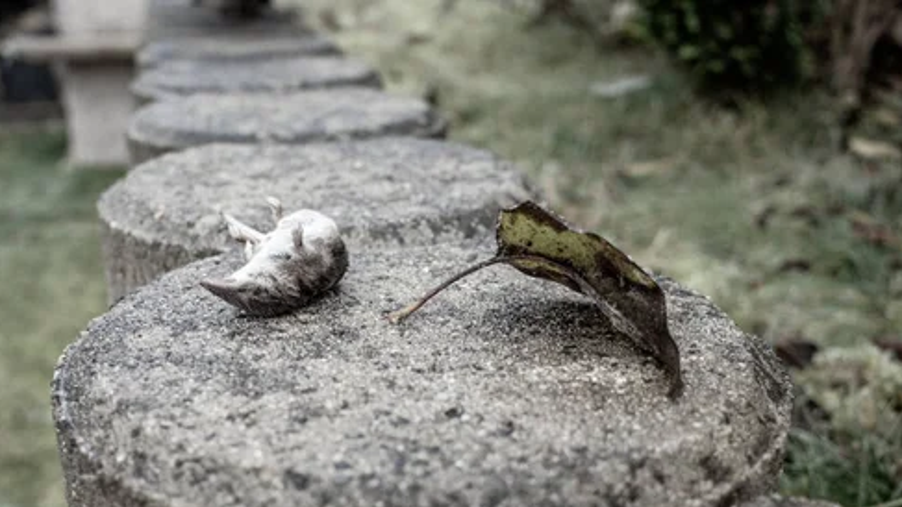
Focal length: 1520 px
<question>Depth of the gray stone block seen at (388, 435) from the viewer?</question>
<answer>Around 378 mm.</answer>
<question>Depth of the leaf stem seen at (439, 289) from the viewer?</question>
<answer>Around 431 mm.</answer>
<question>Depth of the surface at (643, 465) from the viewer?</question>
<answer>Around 367 mm.</answer>
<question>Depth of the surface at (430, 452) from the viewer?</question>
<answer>Around 372 mm.</answer>
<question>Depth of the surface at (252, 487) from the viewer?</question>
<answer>Around 364 mm.</answer>
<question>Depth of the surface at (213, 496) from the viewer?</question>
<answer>Around 364 mm.</answer>
